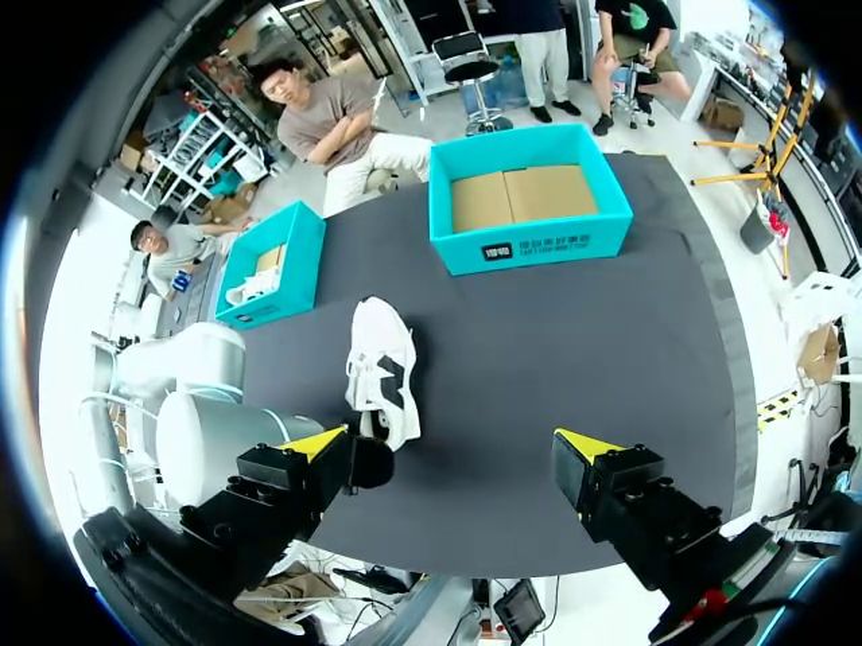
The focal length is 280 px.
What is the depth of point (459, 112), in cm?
198.8
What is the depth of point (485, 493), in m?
0.47
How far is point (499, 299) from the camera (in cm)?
56.7
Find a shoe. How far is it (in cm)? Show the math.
Pixel: (380, 368)
Endpoints: (346, 375), (411, 371)
Span in pixels = sqrt((411 - 346)^2 + (375 - 371)^2) = 65 px
Physical span: about 11.9 cm
Distance from the camera = focal length * physical span / span in pixels = 280 * 11.9 / 65 = 51.3 cm
